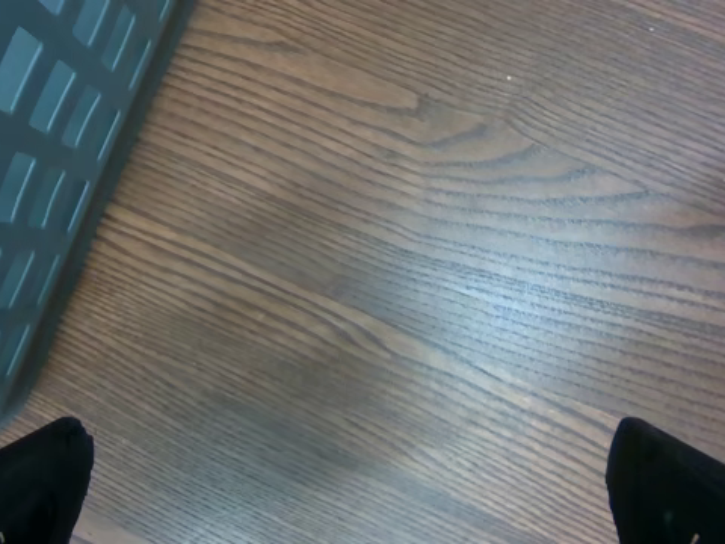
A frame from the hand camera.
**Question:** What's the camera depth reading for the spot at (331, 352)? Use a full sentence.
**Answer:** The spot at (331, 352) is at a depth of 0.264 meters.

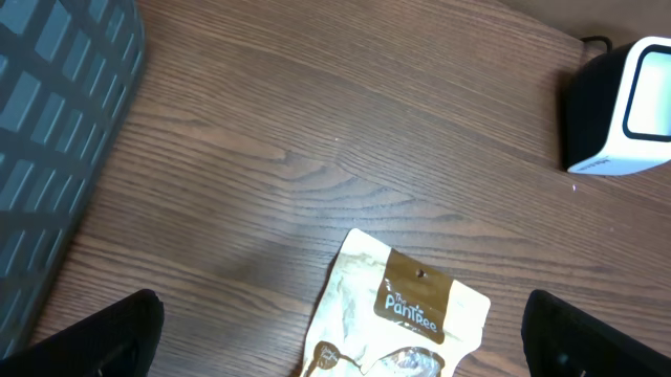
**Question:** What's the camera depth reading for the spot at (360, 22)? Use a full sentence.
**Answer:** The spot at (360, 22) is at a depth of 0.350 meters.

